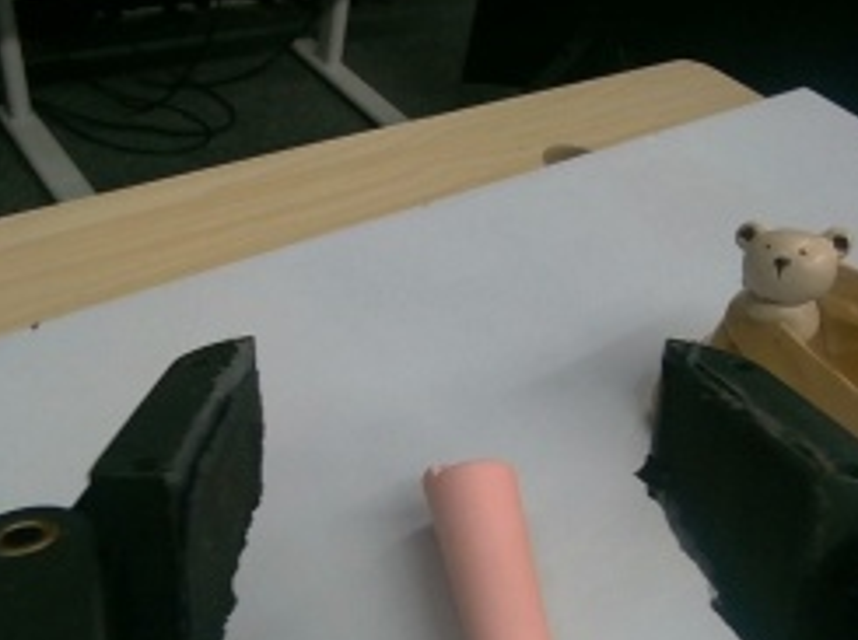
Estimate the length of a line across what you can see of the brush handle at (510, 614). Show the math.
Physical size ≈ 2.3 cm
Edges: (463, 625), (542, 608)
Apparent size = √((542 − 463)² + (625 − 608)²) = 81 px
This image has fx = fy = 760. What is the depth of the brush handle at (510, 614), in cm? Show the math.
Depth = focal length × physical size / apparent size = 760 × 2.3 / 81 = 21.6 cm
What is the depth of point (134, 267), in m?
0.359
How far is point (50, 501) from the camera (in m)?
0.247
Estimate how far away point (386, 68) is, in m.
1.950
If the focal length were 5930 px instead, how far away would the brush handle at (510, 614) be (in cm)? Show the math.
Depth = focal length × physical size / apparent size = 5930 × 2.3 / 81 = 168.4 cm
